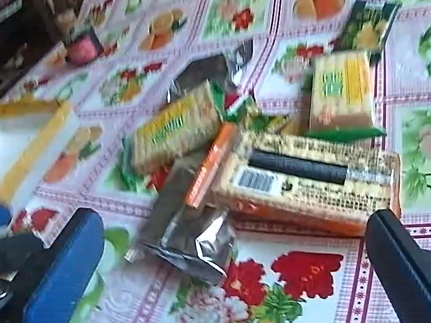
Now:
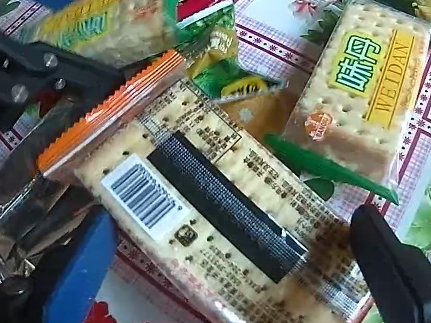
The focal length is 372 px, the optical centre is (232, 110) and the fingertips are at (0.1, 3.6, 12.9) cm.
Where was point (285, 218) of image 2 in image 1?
[328, 158]
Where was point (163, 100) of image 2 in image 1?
[241, 139]
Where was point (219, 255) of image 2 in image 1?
[308, 187]
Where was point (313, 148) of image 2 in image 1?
[328, 130]
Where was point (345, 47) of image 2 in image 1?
[322, 80]
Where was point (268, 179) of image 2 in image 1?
[310, 147]
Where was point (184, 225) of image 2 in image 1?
[283, 183]
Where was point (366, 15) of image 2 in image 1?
[328, 62]
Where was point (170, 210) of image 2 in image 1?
[273, 180]
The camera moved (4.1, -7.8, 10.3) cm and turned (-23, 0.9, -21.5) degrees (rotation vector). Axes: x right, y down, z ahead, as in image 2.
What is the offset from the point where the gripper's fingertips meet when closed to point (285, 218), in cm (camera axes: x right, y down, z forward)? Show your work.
Match in image 1: (328, 158)
Lens distortion: small
Corrected for the turn = (328, 158) rotated by (23, -0.9, 21.5) degrees = (327, 41)
Disparity in y = 41 - 218 = -177 px
Pixels from centre = 41 - 110 = -69 px
Depth = (focal length * move down - pixels from centre * move ahead) / disparity = (372 * (-7.8) - (-69) * 10.3) / (-177) = (-2901.6 - (-710.7)) / (-177) = -2190.9 / (-177) = 12.4 cm
Right of the camera = (x - centre x) * depth / focal length = (285 - 232) * 12.4 / 372 = 1.8 cm
Down from the camera = (y - centre y) * depth / focal length = (218 - 110) * 12.4 / 372 = 3.6 cm
From the fingertips = (right, down, depth) - fingertips = (1.8, 3.6, 12.4) - (0.1, 3.6, 12.9) = (1.7, 0.0, -0.5) cm
Would closing now pinch that exact spot? yes
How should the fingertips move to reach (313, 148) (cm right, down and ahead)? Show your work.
Match in image 1: (328, 130)
Lens distortion: small
Corrected for the turn = (328, 130) rotated by (23, -0.9, 21.5) degrees = (340, 15)
Disparity in y = 15 - 148 = -133 px
Pixels from centre = 15 - 110 = -95 px
Depth = (focal length * move down - pixels from centre * move ahead) / disparity = (372 * (-7.8) - (-95) * 10.3) / (-133) = (-2901.6 - (-978.5)) / (-133) = -1923.1 / (-133) = 14.5 cm
Right of the camera = (x - centre x) * depth / focal length = (313 - 232) * 14.5 / 372 = 3.2 cm
Down from the camera = (y - centre y) * depth / focal length = (148 - 110) * 14.5 / 372 = 1.5 cm
From the fingertips = (right, down, depth) - fingertips = (3.2, 1.5, 14.5) - (0.1, 3.6, 12.9) = (3.1, -2.1, 1.6) cm
Would closing now pinch that exact spot? no
